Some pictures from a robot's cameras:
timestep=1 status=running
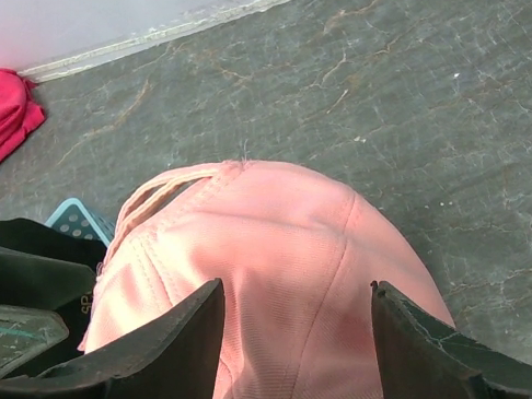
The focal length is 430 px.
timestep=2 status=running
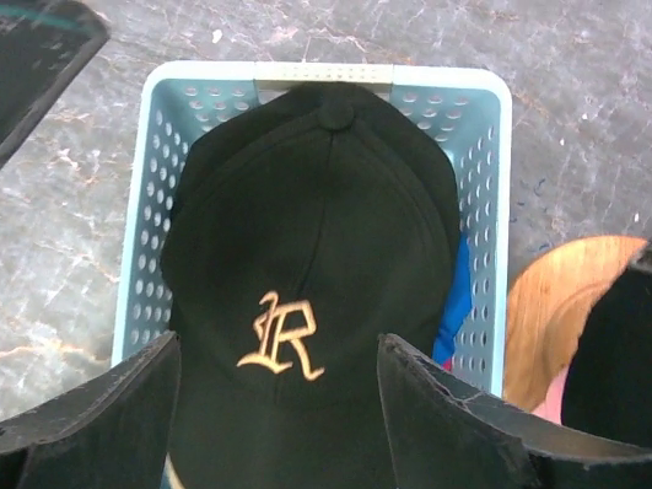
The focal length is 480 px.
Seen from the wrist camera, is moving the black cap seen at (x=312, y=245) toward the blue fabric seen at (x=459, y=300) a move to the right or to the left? Right.
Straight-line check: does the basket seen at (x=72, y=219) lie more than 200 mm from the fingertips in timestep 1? Yes.
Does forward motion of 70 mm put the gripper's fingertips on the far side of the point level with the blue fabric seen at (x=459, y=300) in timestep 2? No.
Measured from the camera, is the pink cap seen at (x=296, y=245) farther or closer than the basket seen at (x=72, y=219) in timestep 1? Closer.
